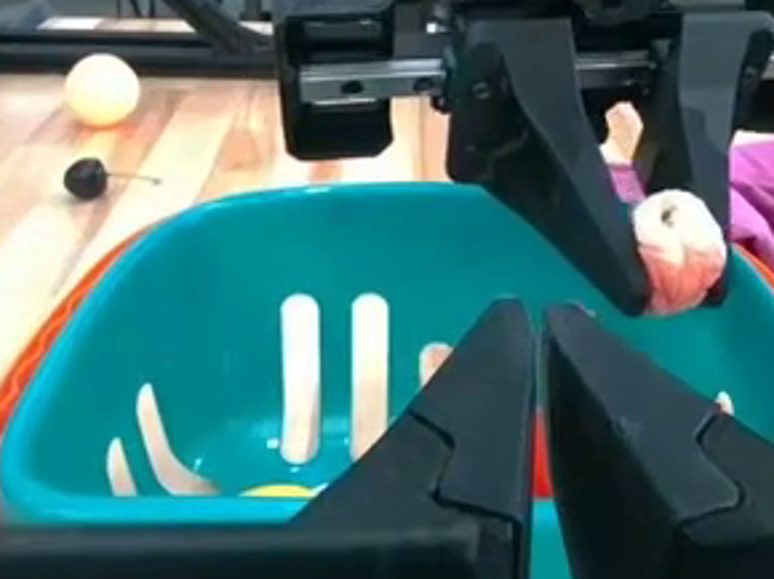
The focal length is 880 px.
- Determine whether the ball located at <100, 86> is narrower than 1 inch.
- no
